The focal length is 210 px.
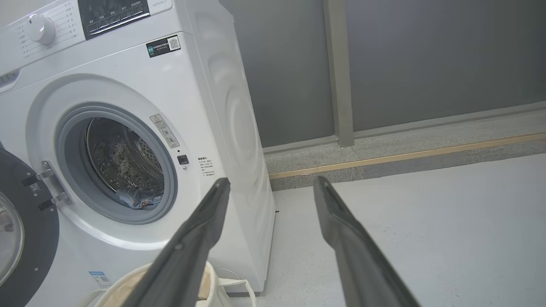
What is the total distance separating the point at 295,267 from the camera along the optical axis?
76.9 centimetres

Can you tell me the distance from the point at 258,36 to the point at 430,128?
1266 millimetres

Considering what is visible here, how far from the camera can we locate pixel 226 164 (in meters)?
0.528

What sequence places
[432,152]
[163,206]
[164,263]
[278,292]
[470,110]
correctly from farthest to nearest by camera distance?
[470,110] > [432,152] > [278,292] > [163,206] > [164,263]

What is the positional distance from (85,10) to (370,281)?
24.50 inches

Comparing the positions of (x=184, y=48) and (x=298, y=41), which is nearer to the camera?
(x=184, y=48)

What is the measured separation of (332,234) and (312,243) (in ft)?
2.727

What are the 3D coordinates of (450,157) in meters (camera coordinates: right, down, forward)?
(0.978, -0.069, 1.129)

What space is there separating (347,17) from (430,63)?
0.608m

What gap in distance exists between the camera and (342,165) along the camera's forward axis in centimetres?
120.4

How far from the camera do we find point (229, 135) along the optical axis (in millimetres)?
575

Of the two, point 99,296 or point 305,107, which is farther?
point 305,107

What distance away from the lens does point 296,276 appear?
73.5 cm

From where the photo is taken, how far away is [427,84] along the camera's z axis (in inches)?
53.01

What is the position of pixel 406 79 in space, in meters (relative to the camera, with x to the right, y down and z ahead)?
(0.868, -0.583, 1.341)

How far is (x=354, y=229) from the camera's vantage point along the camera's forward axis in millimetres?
81

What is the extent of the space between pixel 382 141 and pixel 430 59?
59.1 centimetres

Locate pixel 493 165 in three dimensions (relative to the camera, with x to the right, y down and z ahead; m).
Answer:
(1.182, -0.021, 1.076)

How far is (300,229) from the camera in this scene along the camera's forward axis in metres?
0.951

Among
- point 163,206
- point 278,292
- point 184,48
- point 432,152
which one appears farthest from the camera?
point 432,152

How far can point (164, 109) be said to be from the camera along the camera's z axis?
459 millimetres

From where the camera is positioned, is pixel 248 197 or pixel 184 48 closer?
pixel 184 48

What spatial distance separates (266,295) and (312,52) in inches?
52.96
